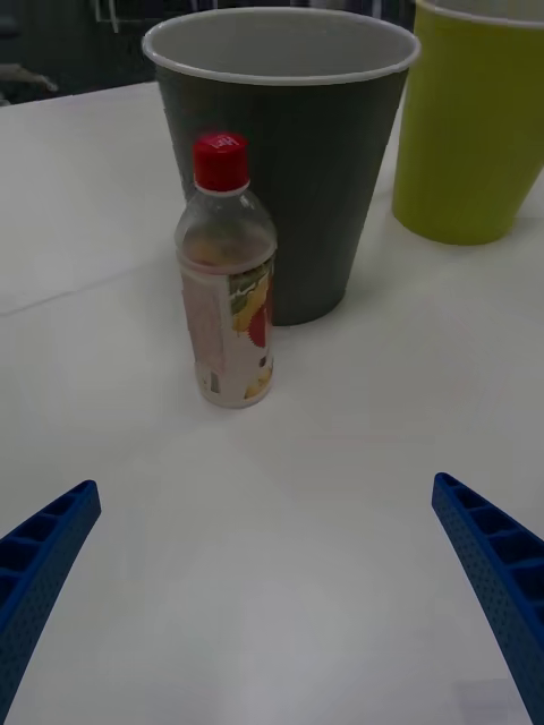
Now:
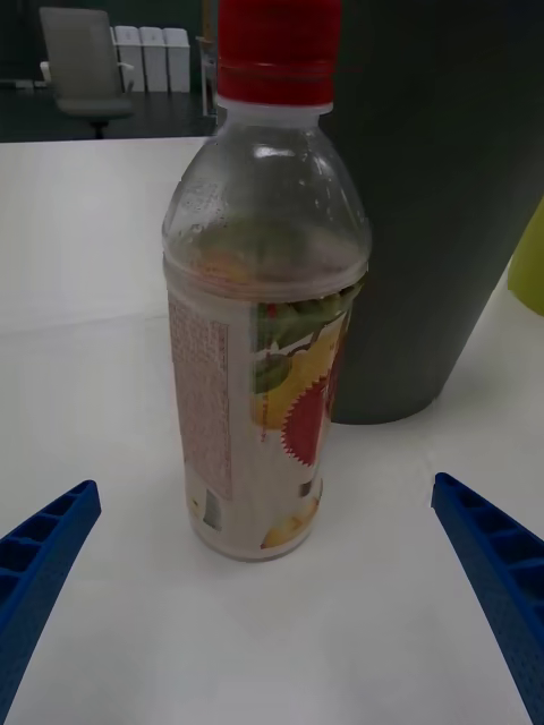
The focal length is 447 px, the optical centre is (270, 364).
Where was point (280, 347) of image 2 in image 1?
[241, 291]
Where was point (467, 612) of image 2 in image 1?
[356, 412]
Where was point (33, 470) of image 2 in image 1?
[97, 384]
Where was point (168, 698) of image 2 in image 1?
[212, 471]
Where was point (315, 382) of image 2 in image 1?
[260, 306]
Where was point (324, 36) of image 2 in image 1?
[241, 160]
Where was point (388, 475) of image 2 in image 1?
[312, 352]
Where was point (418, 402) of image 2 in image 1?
[327, 305]
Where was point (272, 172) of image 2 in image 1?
[226, 217]
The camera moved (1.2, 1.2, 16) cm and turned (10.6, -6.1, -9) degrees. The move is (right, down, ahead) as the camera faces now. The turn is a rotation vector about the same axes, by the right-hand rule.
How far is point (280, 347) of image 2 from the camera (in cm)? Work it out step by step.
In image 1: (241, 291)
Lens distortion: small
With the camera's turn undone = (241, 291) rotated by (-10.6, 6.1, 9) degrees = (294, 374)
Shift in y = 374 - 347 = 27 px
Pixels from centre = 374 - 364 = 10 px
Depth = (focal length * move down - pixels from centre * move ahead) / shift = (447 * 1.2 - 10 * 16) / 27 = (536.4 - 160) / 27 = 376.4 / 27 = 13.9 cm
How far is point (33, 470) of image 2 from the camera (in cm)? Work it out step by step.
In image 1: (97, 384)
Lens distortion: small
With the camera's turn undone = (97, 384) rotated by (-10.6, 6.1, 9) degrees = (139, 442)
Shift in x = 139 - 33 = 106 px
Pixels from centre = 139 - 270 = -131 px
Depth = (focal length * move right - pixels from centre * move ahead) / shift = (447 * 1.2 - (-131) * 16) / 106 = (536.4 - (-2096)) / 106 = 2632.4 / 106 = 24.8 cm
